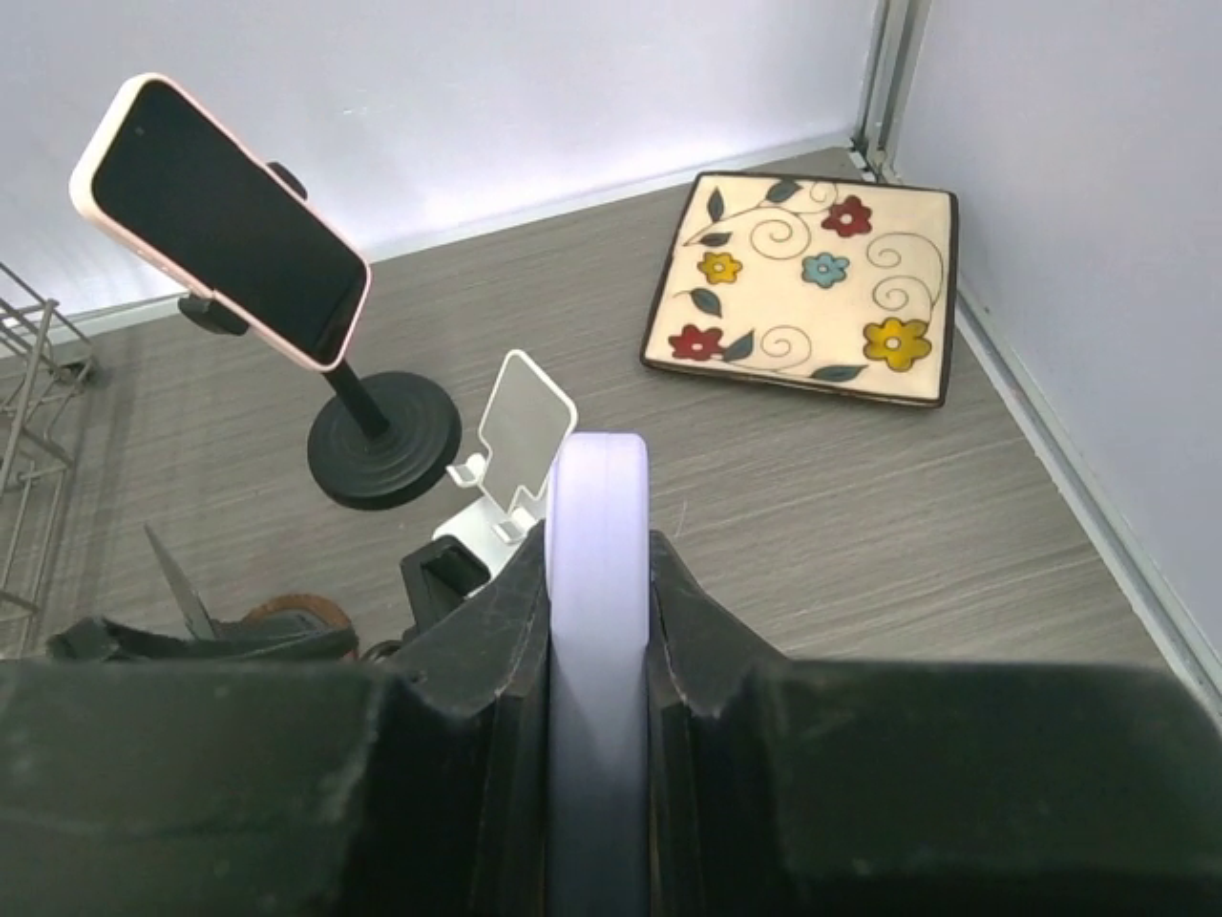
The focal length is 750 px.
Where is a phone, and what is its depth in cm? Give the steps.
Location: (167, 182)
Endpoints: (98, 128), (359, 312)
Span in the image = sqrt((359 - 98)^2 + (312 - 128)^2) = 319 px
Actual span: about 14.7 cm
Distance from the camera = focal length * actual span / span in the image = 750 * 14.7 / 319 = 34.6 cm
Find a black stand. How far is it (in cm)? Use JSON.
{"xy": [384, 438], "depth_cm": 52.5}
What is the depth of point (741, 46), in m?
0.605
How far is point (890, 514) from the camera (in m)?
0.473
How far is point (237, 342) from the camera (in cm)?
61.5
